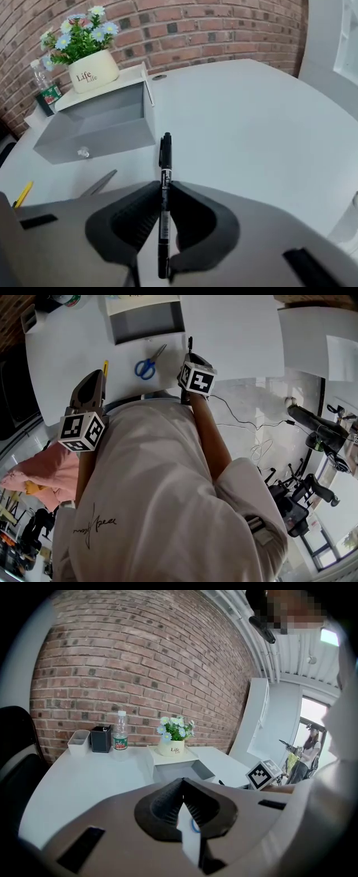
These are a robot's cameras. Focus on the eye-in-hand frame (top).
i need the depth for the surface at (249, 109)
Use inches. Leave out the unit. 8.6
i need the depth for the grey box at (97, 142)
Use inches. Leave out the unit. 6.1
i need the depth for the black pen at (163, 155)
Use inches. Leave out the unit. 5.3
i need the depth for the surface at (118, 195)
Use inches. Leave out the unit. 3.0
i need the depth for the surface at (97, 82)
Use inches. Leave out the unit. 8.3
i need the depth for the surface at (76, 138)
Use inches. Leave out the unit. 5.5
